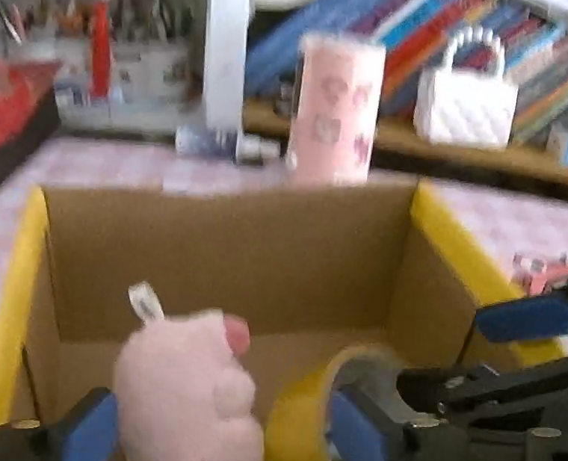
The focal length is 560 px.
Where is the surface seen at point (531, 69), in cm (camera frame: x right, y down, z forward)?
(33.5, -21.8, 67.6)

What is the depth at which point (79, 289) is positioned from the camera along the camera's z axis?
33.1 cm

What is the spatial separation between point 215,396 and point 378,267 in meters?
0.164

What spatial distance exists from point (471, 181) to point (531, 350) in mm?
482

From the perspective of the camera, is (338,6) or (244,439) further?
(338,6)

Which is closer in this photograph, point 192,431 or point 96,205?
point 192,431

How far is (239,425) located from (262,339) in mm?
135

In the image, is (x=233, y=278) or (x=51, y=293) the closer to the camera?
(x=51, y=293)

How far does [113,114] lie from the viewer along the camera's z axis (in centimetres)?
72.5

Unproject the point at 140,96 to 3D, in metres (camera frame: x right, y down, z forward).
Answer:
(-0.203, -0.196, 0.772)

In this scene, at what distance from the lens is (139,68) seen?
0.765 m

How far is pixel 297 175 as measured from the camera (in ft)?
1.857

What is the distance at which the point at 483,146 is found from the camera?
2.200 feet

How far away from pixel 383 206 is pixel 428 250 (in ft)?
0.132

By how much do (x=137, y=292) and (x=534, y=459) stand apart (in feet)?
0.758

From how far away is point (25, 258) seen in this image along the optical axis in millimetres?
240

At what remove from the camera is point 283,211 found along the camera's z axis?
0.337 meters

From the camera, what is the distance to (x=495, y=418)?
0.462ft

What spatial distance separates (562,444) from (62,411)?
11.54 inches

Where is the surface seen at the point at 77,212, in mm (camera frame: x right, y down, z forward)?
(-119, -11, 307)

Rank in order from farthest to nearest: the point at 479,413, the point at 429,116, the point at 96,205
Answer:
the point at 429,116, the point at 96,205, the point at 479,413

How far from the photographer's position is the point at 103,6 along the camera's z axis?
1.903 feet

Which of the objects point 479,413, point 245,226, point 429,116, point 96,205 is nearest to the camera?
point 479,413
